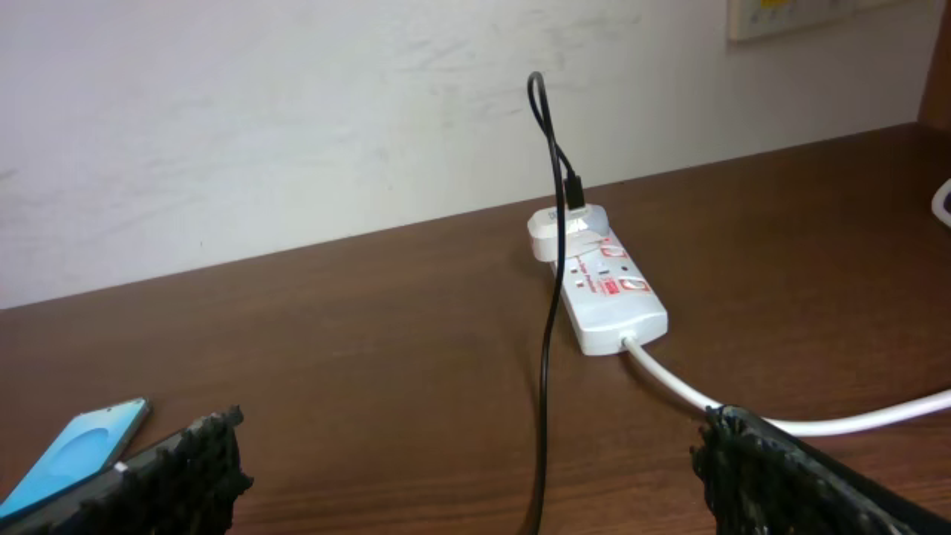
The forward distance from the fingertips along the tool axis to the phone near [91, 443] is 0.206 meters.
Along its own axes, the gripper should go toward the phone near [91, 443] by 0.296 meters left and 0.208 meters down.
